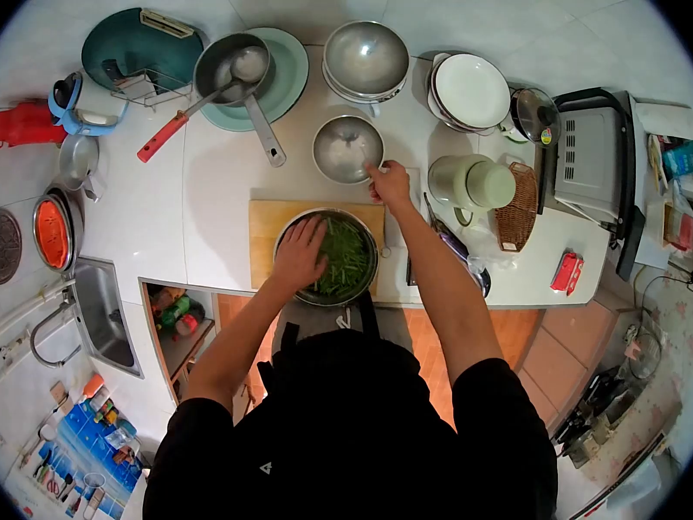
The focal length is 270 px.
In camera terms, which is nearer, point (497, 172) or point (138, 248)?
point (497, 172)

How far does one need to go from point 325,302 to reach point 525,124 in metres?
0.766

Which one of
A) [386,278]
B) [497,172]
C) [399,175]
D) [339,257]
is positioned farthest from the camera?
[386,278]

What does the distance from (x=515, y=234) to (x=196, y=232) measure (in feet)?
2.988

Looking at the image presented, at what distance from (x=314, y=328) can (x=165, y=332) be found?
42.65 inches

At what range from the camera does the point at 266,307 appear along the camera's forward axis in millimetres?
474

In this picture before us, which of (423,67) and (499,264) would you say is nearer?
(423,67)

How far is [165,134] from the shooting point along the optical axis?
1.123ft

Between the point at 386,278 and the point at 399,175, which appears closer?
the point at 399,175

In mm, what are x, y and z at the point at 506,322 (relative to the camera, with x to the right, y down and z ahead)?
(1142, 442, 1613)

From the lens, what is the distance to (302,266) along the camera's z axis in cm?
51.9

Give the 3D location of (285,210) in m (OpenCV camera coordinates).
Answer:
(-0.149, -0.120, 0.632)

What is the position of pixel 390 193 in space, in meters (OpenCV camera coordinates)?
(0.085, -0.127, 0.497)

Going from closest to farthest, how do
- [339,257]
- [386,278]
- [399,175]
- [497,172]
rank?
[497,172] < [399,175] < [339,257] < [386,278]

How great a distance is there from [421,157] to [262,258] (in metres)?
0.480

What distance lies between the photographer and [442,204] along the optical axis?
0.665 metres

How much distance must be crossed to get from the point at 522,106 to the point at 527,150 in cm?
13.7

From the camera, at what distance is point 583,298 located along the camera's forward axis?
0.765 m

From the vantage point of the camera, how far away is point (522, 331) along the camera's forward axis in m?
1.556

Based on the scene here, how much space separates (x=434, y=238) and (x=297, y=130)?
404 millimetres

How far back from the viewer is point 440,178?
2.028 ft

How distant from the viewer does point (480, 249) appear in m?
0.617

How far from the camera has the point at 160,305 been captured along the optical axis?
1222 millimetres
